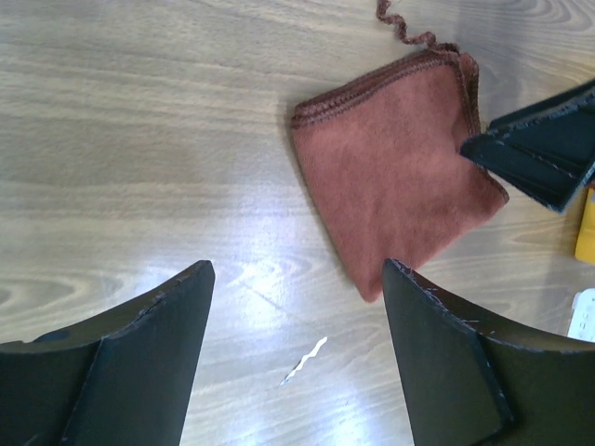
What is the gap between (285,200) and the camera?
9.39 inches

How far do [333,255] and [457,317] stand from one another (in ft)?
0.583

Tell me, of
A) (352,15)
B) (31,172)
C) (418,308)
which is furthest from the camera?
(352,15)

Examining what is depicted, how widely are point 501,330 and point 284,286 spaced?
184 mm

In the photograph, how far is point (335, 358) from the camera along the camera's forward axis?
0.283 metres

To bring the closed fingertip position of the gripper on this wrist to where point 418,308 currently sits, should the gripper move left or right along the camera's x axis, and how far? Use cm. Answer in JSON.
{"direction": "right", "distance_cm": 3.6}

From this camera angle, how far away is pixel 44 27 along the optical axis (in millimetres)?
168

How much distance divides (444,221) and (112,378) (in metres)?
0.268

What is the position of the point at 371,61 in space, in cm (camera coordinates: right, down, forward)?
(4.9, -10.9, 24.7)

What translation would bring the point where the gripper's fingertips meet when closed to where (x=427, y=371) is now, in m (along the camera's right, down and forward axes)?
(0.037, 0.024, -0.050)

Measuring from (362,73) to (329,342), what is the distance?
0.644ft

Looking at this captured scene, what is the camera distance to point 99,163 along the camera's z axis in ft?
0.617

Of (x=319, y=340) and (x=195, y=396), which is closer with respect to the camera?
(x=195, y=396)

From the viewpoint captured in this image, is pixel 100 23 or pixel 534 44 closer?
pixel 100 23

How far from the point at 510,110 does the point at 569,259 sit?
0.672 feet

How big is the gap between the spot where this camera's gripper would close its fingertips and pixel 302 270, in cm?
10.7

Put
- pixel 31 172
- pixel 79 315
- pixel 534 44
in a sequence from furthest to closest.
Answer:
pixel 534 44 > pixel 79 315 > pixel 31 172

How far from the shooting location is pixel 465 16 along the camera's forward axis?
27.5cm

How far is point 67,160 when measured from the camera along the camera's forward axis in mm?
182

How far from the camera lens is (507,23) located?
0.295m

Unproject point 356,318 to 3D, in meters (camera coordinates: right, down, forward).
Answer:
(0.044, 0.075, 0.285)

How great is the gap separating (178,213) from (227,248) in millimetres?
37

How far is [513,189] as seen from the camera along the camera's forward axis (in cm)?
34.0

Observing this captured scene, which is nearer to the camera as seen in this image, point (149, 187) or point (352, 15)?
point (149, 187)

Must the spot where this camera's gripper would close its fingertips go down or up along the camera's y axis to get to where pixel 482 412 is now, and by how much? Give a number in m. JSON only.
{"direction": "down", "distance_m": 0.020}

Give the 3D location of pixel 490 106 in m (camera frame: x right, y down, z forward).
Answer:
(0.161, -0.098, 0.304)

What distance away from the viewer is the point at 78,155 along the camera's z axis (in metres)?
0.183
